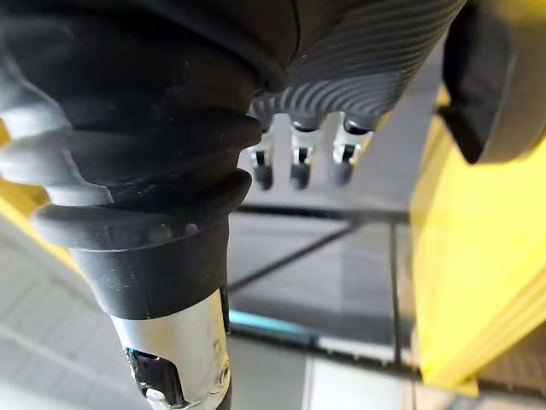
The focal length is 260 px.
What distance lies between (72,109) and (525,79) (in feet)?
1.050

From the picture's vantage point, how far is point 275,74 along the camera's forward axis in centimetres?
6.1

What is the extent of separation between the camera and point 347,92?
92 millimetres

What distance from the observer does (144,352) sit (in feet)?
0.240

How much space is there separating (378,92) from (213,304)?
88 millimetres

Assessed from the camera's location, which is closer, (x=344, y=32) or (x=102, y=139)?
(x=102, y=139)

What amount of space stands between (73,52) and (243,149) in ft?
0.116

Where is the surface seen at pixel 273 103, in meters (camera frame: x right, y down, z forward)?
(0.000, -0.041, 0.106)

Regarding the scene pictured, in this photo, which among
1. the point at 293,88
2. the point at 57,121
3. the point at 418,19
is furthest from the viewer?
the point at 293,88

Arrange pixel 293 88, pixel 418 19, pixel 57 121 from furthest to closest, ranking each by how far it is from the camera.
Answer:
pixel 293 88 > pixel 418 19 > pixel 57 121

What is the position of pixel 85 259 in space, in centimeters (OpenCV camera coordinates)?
(-4.5, 1.3, 6.0)

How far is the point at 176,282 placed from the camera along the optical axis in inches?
2.61

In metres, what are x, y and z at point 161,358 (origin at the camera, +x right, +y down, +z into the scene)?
(-0.033, 0.045, 0.074)

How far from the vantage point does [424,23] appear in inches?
2.59

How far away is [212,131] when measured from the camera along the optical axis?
5.4cm

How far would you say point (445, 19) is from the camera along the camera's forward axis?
6.7 cm

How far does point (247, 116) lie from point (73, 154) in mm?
37

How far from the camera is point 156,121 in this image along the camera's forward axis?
48mm

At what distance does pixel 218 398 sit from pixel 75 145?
9.9 centimetres

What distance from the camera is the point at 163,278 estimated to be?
64 millimetres

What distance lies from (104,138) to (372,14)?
66 mm

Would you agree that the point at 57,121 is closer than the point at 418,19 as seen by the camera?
Yes

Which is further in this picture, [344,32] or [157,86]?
[344,32]
